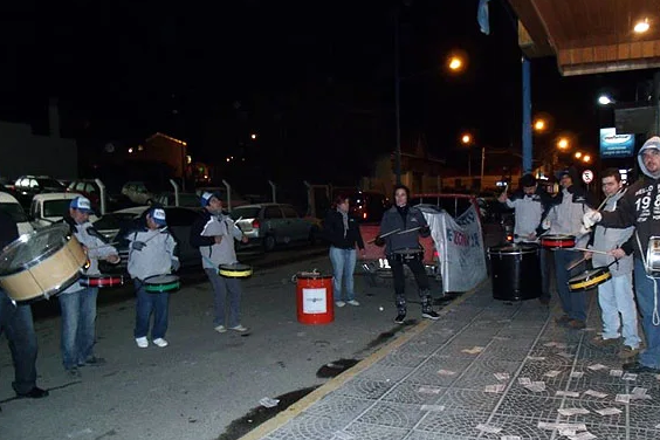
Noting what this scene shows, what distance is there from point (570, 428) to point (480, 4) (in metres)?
4.55

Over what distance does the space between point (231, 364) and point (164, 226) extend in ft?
6.27

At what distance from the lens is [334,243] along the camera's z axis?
960 cm

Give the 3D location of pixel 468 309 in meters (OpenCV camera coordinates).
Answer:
(2.13, 1.38, 8.96)

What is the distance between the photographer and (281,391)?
5650 millimetres

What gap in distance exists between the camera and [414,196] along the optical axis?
12.5m

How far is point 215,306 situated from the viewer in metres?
8.01

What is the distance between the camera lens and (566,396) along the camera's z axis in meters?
5.05

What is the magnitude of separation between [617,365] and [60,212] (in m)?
14.7

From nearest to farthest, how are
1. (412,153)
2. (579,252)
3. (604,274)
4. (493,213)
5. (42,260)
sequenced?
(42,260), (604,274), (579,252), (493,213), (412,153)

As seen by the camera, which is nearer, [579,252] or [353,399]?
[353,399]

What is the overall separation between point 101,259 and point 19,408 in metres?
1.79

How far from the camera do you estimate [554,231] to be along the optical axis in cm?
799

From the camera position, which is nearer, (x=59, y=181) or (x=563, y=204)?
(x=563, y=204)

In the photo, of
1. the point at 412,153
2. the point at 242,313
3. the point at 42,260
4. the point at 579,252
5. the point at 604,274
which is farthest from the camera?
the point at 412,153

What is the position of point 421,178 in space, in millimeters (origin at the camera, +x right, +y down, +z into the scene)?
(7983, -3608, 50609)

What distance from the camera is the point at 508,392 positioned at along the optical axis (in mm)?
5185

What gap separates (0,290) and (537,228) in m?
7.32

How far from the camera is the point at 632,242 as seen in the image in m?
5.61

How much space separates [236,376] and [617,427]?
3587mm

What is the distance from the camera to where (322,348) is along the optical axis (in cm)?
721

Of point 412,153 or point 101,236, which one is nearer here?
point 101,236

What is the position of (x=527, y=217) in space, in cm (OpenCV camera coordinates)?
(308, -5, 909)
